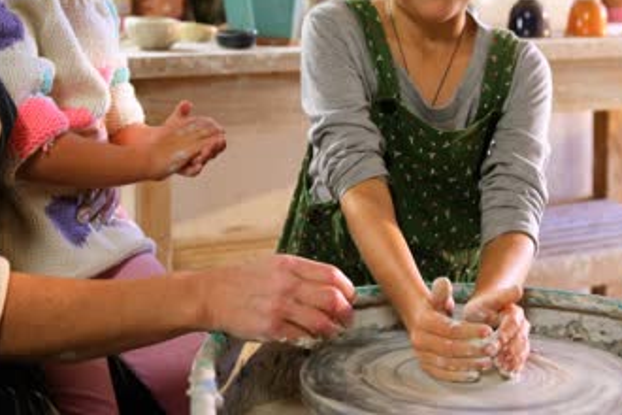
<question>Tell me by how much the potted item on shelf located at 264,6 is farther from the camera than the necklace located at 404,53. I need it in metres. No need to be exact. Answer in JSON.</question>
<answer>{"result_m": 0.8}</answer>
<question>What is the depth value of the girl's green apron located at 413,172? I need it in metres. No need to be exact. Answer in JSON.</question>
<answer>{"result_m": 2.4}</answer>
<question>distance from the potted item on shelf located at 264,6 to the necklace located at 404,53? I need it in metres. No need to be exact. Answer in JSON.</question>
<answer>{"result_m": 0.8}</answer>
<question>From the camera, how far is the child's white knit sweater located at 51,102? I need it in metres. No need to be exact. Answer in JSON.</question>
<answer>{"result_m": 2.0}</answer>
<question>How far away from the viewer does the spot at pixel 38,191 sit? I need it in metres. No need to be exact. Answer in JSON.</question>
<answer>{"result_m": 2.0}</answer>
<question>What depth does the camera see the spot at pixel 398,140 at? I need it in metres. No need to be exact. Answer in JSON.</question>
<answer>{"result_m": 2.3}</answer>
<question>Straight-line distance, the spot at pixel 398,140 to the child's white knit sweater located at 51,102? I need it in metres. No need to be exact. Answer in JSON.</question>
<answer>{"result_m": 0.5}</answer>
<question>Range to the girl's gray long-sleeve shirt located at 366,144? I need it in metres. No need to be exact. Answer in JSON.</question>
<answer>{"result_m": 2.3}</answer>
